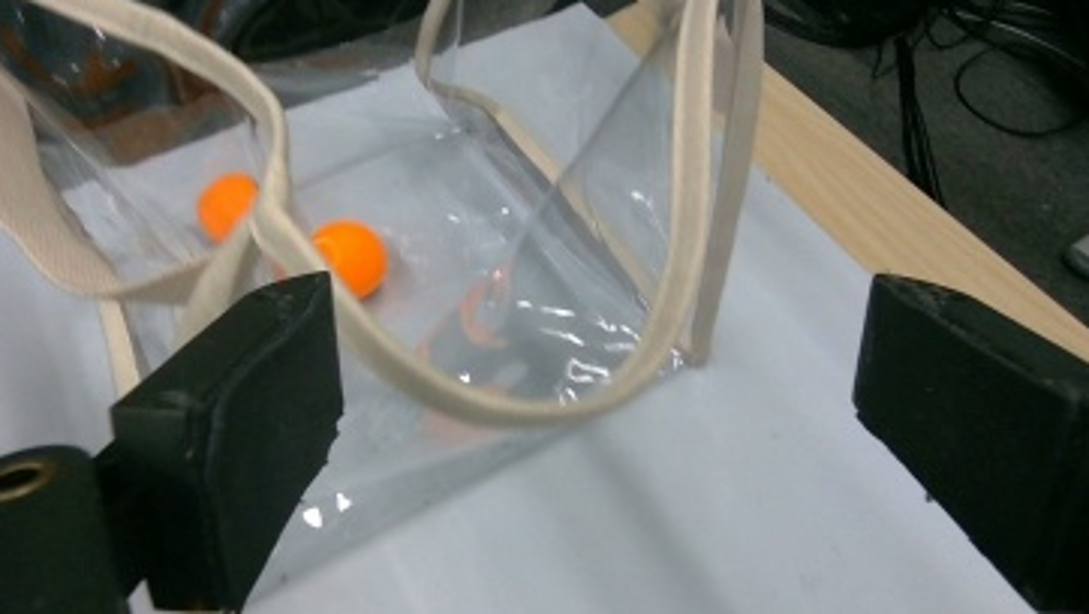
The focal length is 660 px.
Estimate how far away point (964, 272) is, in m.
0.386
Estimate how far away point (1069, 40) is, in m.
1.460
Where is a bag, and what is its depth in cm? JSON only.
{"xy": [518, 155], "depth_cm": 39.9}
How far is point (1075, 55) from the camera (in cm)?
143.2
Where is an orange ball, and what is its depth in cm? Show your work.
Location: (347, 242)
Edges: (328, 226), (381, 279)
Span in the image = √((381 - 328)² + (279 - 226)²) = 75 px
Real span ≈ 3.8 cm
Depth = focal length × real span / span in the image = 660 × 3.8 / 75 = 33.4 cm
